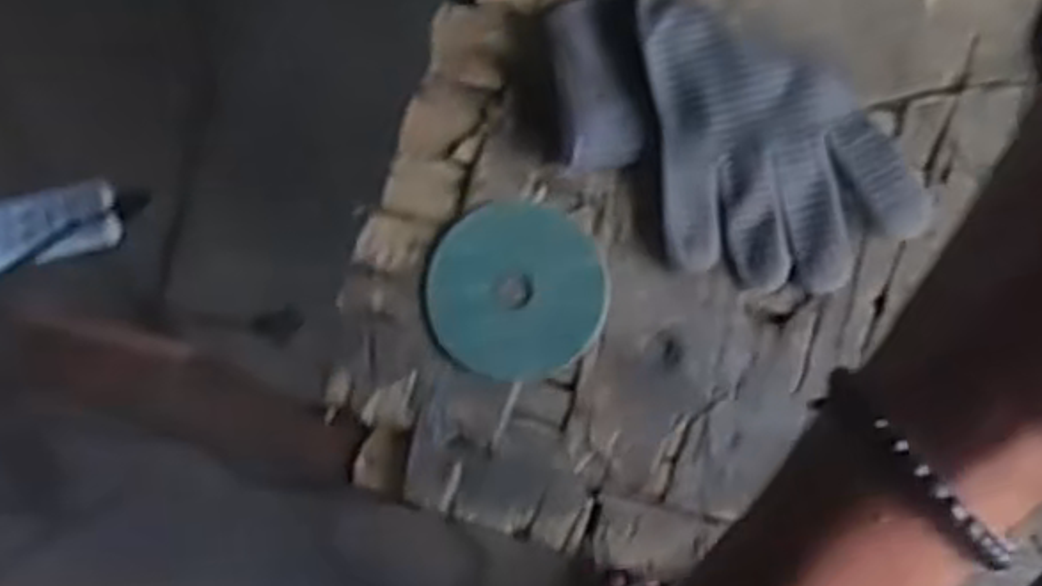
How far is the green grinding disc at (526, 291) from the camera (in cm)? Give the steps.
Edges: (420, 291), (609, 291)
Physical span ~ 9.4 cm
Apparent span = 609 - 420 = 189 px
Focal length ~ 1180 px
Distance from the camera = focal length * physical span / apparent span = 1180 * 9.4 / 189 = 58.7 cm
